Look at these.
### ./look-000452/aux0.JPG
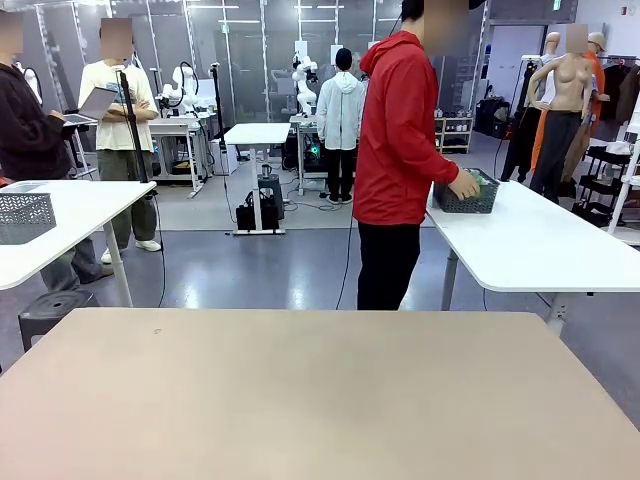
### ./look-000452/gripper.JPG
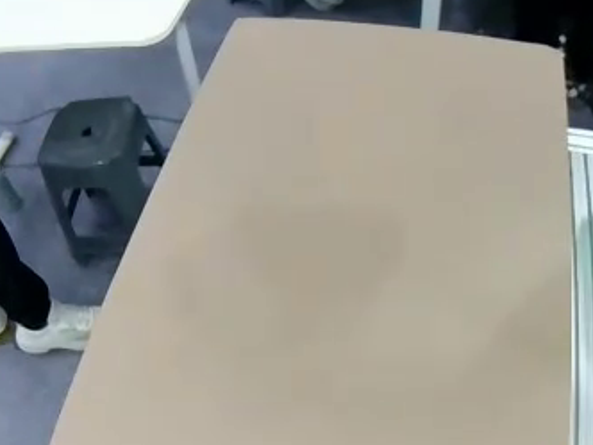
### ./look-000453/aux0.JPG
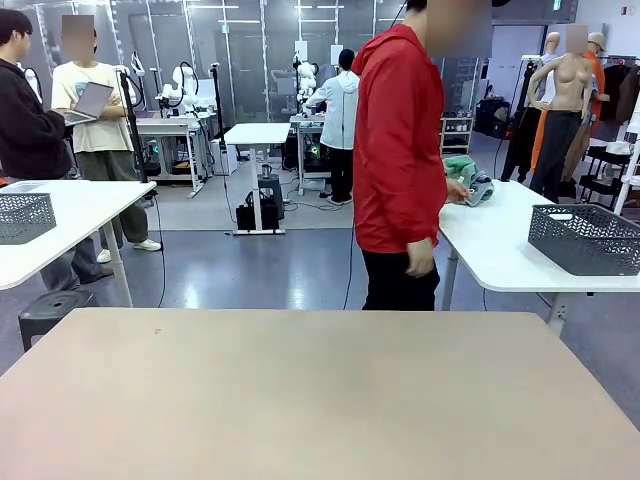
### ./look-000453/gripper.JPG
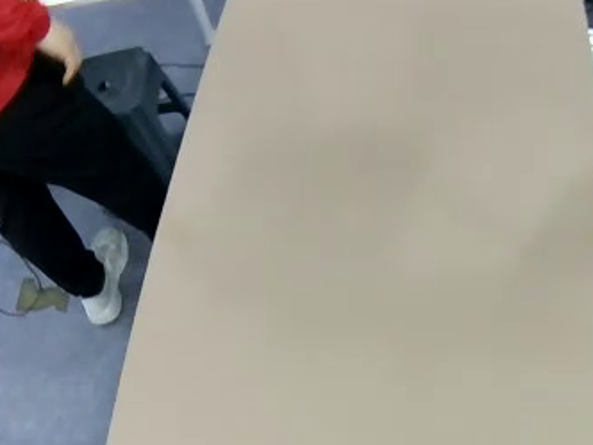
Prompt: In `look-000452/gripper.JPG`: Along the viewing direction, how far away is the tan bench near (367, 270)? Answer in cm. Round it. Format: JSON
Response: {"value_cm": 82}

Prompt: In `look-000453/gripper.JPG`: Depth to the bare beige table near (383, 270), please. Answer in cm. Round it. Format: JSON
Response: {"value_cm": 77}

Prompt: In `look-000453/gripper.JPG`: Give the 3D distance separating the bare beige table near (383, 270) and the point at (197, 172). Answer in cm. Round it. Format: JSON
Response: {"value_cm": 31}

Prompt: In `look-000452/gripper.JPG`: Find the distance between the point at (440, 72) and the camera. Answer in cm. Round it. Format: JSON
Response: {"value_cm": 105}

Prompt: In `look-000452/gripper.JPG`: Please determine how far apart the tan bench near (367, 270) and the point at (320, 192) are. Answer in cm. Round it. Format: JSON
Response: {"value_cm": 15}

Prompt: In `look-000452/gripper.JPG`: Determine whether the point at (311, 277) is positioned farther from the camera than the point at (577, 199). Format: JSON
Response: {"value": false}

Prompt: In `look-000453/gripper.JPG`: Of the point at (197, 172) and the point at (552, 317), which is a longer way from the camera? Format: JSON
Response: {"value": "point at (197, 172)"}

